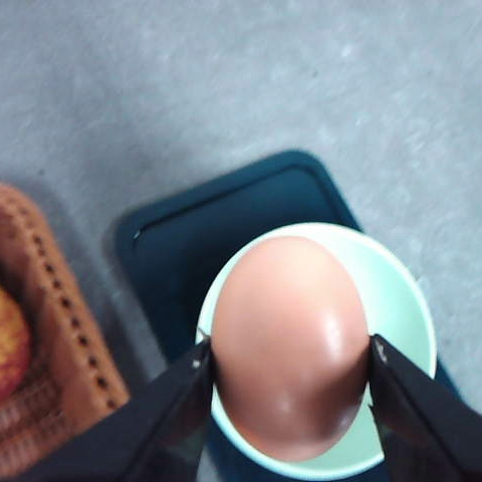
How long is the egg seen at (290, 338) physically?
5.6 centimeters
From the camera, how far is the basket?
23.6 centimeters
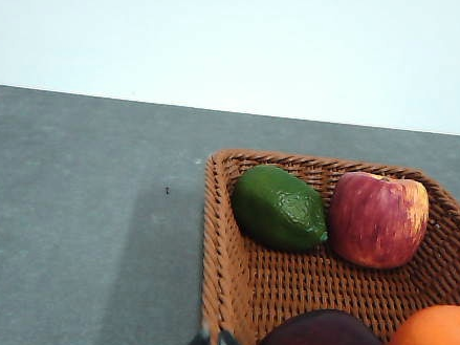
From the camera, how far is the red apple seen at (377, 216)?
33.2 centimeters
